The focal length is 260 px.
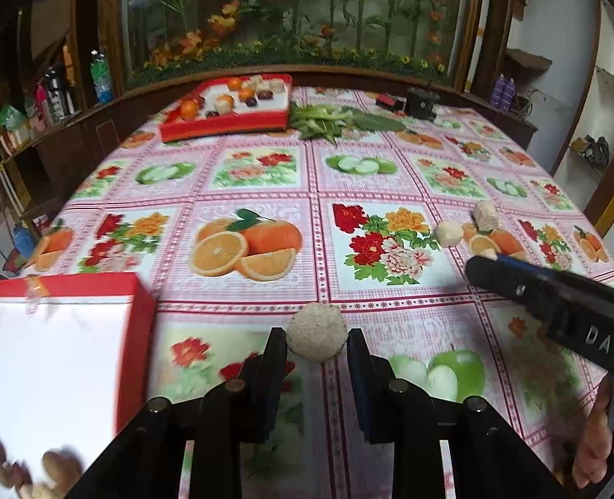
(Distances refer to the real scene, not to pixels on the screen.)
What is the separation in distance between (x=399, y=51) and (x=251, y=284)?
1.416 m

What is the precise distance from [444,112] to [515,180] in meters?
0.298

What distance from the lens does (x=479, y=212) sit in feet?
0.735

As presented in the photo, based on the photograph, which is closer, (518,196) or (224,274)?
(224,274)

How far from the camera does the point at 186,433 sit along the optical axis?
0.203 feet

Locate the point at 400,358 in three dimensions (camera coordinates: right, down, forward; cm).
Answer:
(5.5, 6.5, 14.1)

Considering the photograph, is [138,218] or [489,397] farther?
[138,218]

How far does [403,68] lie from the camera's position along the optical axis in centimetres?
104.2

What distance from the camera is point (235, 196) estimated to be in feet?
0.801

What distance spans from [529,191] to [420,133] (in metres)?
0.213

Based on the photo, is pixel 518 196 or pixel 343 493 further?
pixel 518 196

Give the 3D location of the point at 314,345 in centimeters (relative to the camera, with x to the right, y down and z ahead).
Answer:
(0.3, 4.4, 11.6)

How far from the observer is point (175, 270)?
18.1 cm

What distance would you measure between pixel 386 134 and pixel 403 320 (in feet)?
1.029

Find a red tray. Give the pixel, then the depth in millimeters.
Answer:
(228,122), 330 millimeters

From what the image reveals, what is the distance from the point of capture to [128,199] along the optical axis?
24.3 centimetres

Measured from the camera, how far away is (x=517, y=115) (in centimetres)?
103.0

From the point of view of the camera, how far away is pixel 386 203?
0.244 meters
